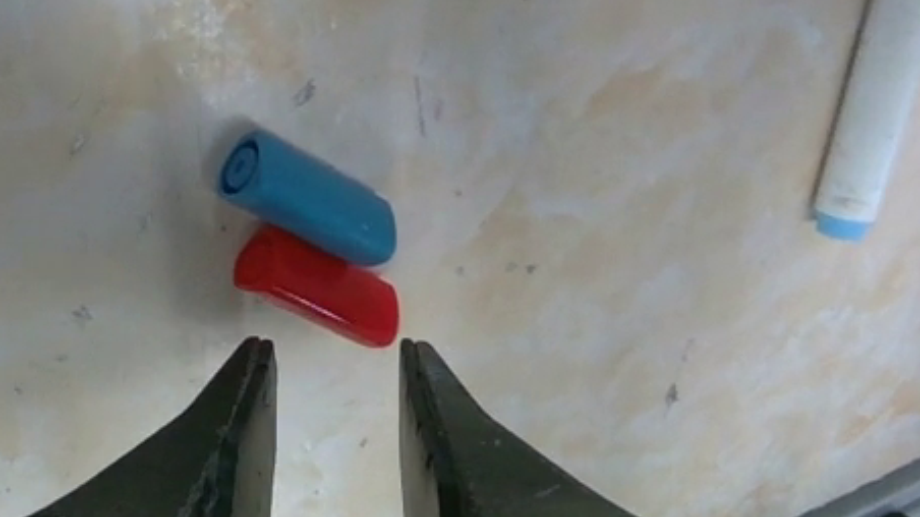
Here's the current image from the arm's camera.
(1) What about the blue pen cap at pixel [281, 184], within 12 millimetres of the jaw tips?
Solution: No.
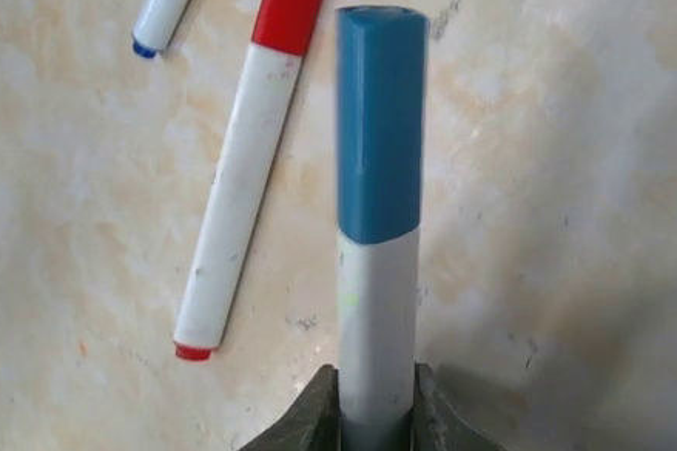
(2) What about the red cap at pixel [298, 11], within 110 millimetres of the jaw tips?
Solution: Yes.
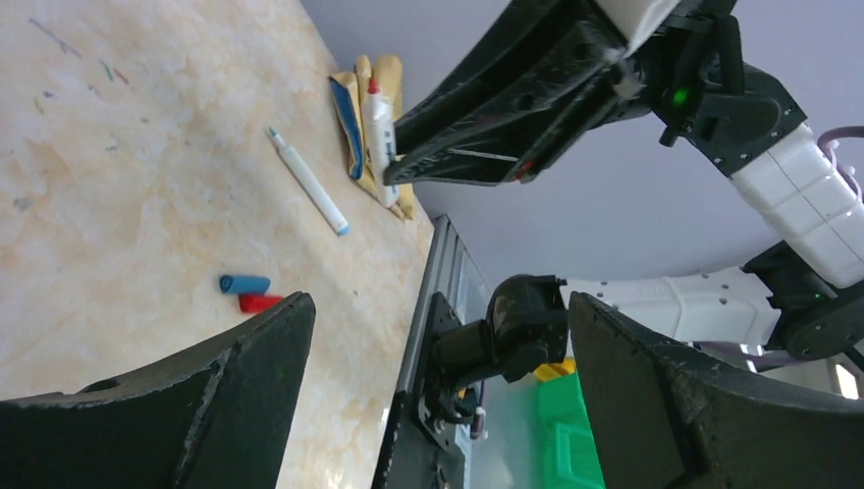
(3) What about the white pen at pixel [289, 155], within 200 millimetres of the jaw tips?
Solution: No.
